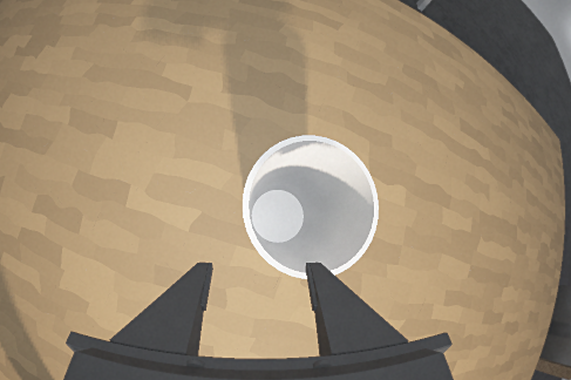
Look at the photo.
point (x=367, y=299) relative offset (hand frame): right by 11.3 centimetres, then down by 13.4 centimetres, then forward by 7.2 centimetres
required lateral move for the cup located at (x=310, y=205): right
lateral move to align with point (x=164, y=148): left by 9.0 centimetres
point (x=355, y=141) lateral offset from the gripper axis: right by 10.3 centimetres
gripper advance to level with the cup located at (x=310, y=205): 10.8 centimetres
